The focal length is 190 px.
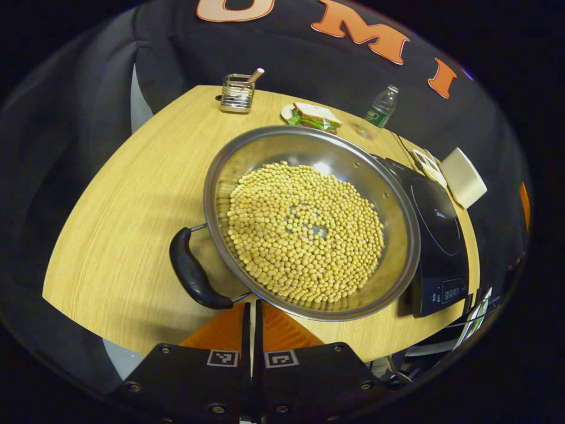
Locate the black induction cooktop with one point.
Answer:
[434, 229]

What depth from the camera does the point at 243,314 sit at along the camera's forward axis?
0.354 ft

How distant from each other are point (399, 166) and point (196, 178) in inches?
16.01

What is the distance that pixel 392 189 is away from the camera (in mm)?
265

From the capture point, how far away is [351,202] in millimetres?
270

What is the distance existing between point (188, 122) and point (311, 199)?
0.31 metres

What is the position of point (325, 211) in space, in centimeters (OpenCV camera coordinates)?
(5.7, -0.1, 24.6)

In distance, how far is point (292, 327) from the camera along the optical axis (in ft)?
0.31

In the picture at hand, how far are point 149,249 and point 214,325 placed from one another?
0.13 metres

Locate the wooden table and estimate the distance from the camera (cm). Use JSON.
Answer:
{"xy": [128, 235], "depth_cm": 16.2}

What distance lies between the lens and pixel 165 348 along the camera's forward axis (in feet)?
0.17

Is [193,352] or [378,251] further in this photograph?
[378,251]

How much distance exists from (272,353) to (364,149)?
51.4cm

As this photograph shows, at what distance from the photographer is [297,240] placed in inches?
8.30

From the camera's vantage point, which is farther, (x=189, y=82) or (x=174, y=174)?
(x=189, y=82)

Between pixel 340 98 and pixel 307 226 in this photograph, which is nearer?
pixel 307 226

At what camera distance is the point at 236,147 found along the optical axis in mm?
195

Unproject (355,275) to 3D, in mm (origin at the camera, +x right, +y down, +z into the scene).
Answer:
(92, 85, 205)

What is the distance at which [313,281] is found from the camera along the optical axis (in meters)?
0.19
